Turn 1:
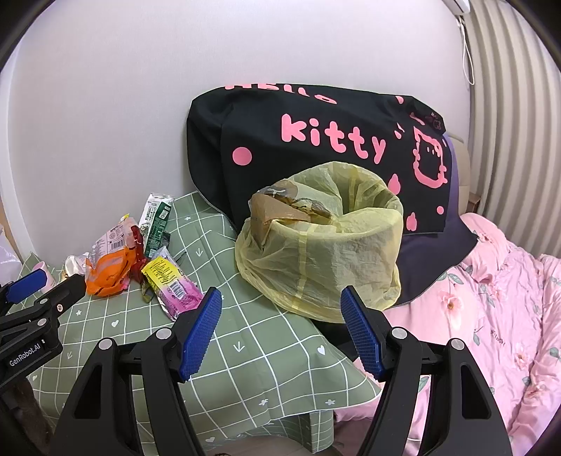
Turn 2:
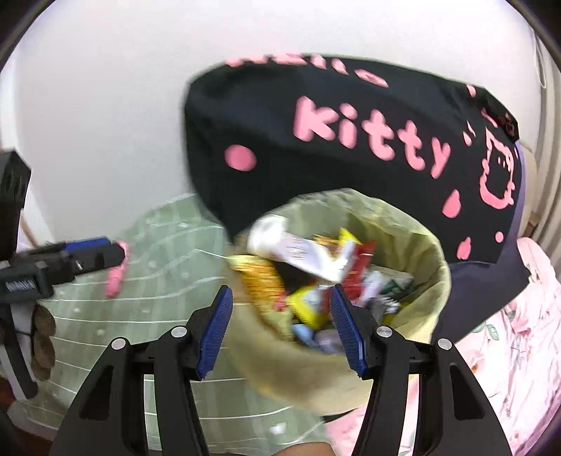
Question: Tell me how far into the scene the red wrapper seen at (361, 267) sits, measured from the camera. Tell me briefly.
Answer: 21.9 centimetres.

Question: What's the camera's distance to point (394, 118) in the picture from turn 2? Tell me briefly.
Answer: 25.7 centimetres.

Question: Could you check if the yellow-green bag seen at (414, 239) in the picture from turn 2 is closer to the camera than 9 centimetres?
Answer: Nope.

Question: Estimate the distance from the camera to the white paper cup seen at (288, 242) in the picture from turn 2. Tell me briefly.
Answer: Depth: 20.5 centimetres.

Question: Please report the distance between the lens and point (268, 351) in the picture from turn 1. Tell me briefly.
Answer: I'd say 23.1 centimetres.

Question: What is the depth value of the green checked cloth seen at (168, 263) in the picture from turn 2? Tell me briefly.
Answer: It's 32.5 centimetres away.

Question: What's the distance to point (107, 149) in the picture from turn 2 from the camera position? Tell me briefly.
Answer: I'd estimate 30.2 centimetres.

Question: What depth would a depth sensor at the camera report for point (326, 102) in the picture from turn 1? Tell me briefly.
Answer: 41.7 centimetres.

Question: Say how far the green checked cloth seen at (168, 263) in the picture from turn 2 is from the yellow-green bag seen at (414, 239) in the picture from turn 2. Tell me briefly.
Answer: The distance is about 35.5 centimetres.

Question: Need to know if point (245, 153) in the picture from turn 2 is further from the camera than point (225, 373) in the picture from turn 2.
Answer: Yep.

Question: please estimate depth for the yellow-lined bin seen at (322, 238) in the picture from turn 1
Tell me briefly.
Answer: Somewhere near 22.3 centimetres.

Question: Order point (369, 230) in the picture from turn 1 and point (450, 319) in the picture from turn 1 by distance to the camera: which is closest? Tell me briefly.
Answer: Point (369, 230) in the picture from turn 1 is closest.

